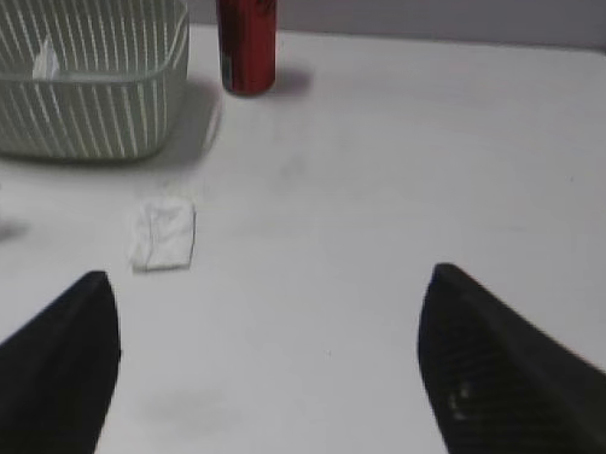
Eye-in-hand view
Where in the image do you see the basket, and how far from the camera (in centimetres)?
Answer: 71,108, 45.3 centimeters
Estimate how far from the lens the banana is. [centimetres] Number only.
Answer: not in the image
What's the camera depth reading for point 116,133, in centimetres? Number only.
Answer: 47.6
